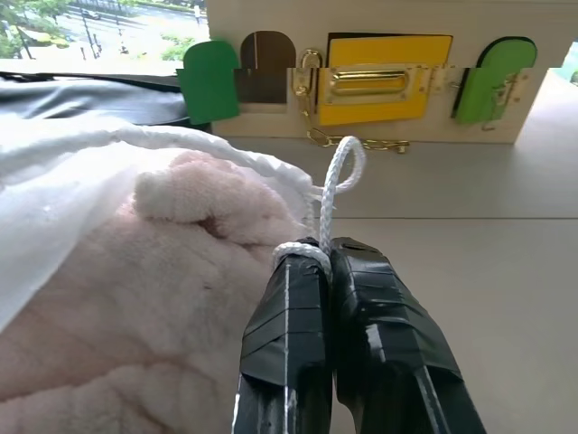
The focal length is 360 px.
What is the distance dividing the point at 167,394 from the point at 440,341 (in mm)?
66

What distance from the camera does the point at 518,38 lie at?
269mm

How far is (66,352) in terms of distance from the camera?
0.291 feet

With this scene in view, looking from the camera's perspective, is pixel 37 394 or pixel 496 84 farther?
pixel 496 84

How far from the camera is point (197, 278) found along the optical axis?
9.2 cm

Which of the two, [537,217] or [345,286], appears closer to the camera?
[345,286]

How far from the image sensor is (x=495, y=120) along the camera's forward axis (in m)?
0.308

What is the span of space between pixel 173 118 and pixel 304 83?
0.119 metres

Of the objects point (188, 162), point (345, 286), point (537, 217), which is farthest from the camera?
point (537, 217)

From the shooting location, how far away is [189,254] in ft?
0.306

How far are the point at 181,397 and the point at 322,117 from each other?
25.4 cm

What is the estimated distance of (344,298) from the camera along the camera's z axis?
69 mm

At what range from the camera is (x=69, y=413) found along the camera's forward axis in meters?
0.082

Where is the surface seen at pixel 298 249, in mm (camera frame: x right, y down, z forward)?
(3, 7, 81)

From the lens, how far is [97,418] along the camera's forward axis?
0.083 m

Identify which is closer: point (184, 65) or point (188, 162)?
point (188, 162)

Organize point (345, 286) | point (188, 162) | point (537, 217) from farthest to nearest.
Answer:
1. point (537, 217)
2. point (188, 162)
3. point (345, 286)

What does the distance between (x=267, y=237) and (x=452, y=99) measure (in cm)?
26.2

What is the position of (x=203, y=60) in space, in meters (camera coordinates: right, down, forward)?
(-0.064, -0.123, 0.280)

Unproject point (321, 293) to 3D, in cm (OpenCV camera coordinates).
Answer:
(0.7, 1.5, 6.9)

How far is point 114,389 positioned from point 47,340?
0.070ft

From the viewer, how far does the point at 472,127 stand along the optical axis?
12.16 inches
